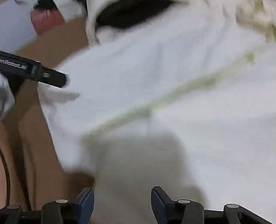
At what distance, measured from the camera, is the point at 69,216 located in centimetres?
8.7

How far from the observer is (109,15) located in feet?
1.457

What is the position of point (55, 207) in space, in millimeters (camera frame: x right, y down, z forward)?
(-35, 40, 85)

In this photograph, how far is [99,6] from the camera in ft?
1.374

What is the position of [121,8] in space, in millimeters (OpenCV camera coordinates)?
(-30, -223, 445)

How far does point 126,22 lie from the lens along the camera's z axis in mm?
458

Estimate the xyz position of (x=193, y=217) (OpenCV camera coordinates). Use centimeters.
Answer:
(2.3, 4.0, 8.0)

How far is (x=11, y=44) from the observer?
0.947 metres

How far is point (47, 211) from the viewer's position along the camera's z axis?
80 mm

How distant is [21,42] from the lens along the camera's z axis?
0.967 metres

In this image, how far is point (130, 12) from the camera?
0.460 m

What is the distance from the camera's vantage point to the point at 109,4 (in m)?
0.419
